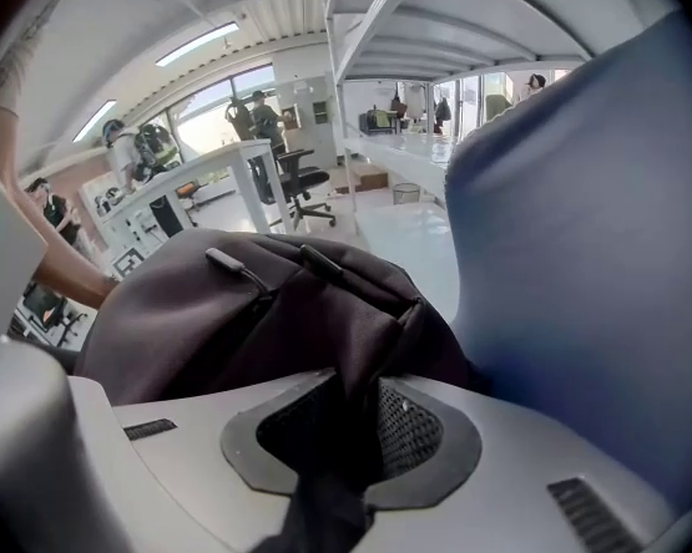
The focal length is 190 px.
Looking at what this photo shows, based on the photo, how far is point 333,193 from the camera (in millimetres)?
2191

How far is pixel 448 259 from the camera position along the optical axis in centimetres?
78.4

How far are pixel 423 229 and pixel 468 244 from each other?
0.914 m

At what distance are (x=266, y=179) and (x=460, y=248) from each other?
139.8cm

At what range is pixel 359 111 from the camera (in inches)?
116.54

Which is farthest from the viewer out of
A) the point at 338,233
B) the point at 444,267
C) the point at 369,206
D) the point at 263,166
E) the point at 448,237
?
the point at 369,206

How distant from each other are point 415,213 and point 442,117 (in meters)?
4.013

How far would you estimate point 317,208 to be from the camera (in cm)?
176.0

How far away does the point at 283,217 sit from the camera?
48.37 inches

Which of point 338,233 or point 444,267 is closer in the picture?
point 444,267

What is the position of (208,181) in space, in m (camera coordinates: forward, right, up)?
(3.690, -3.281, 2.276)

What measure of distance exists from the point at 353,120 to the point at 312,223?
2.918 meters

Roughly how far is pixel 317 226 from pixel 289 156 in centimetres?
65.1

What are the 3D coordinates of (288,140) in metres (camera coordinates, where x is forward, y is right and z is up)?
(3.023, -1.090, 2.551)

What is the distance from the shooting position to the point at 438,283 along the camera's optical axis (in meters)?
0.694

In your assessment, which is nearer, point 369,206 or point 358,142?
point 358,142

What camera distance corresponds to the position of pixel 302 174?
1.254m

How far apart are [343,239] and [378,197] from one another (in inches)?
36.43

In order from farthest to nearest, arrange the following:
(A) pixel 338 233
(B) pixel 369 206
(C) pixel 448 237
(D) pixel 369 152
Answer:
1. (B) pixel 369 206
2. (A) pixel 338 233
3. (C) pixel 448 237
4. (D) pixel 369 152

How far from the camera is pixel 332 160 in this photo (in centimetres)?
338.8

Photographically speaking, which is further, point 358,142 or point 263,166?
point 263,166

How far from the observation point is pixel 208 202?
152.34 inches

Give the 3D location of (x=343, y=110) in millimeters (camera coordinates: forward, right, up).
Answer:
(881, -24, 958)
